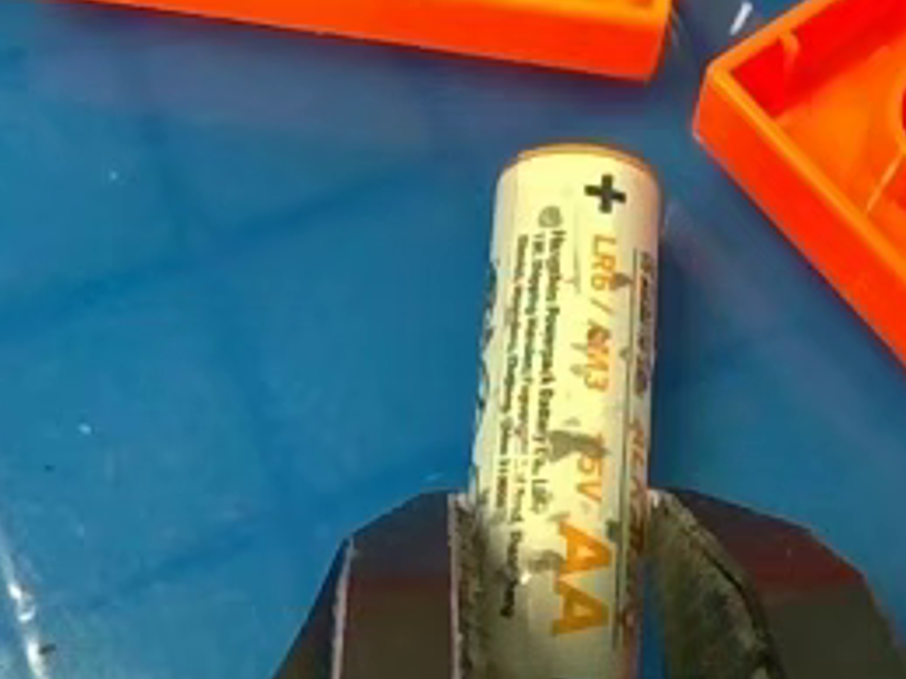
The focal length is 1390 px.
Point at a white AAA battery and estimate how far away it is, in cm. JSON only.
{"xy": [561, 428], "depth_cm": 10.4}
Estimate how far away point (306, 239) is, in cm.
12.7
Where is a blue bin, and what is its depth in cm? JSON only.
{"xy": [57, 313], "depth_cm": 12.5}
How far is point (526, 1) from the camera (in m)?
0.12
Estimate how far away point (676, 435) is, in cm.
12.2
